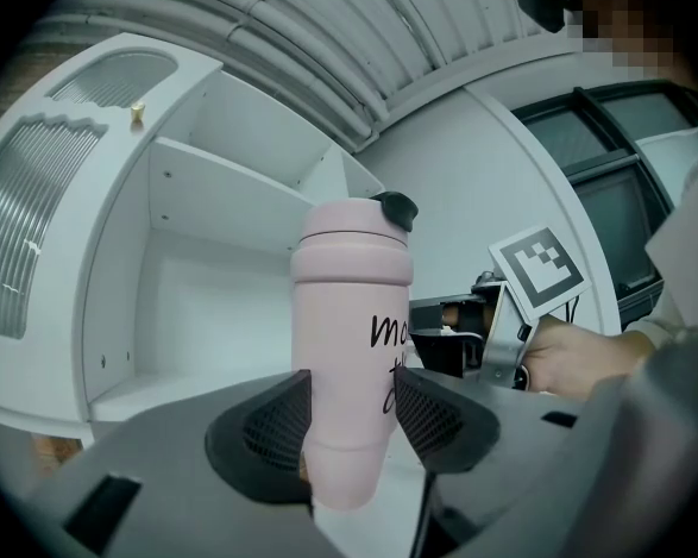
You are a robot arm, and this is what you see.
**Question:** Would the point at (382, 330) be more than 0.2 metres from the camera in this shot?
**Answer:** no

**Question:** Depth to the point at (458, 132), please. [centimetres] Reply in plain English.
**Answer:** The range from the camera to the point at (458, 132) is 79.7 centimetres.

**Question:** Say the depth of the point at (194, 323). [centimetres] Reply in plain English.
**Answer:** The distance from the camera to the point at (194, 323) is 30.1 centimetres.

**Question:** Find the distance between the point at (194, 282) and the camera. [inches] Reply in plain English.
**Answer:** The point at (194, 282) has a depth from the camera of 12.7 inches.

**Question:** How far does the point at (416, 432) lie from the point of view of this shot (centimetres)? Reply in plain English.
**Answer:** The point at (416, 432) sits 6.6 centimetres from the camera.

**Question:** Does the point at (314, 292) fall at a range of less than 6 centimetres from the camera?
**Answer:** no

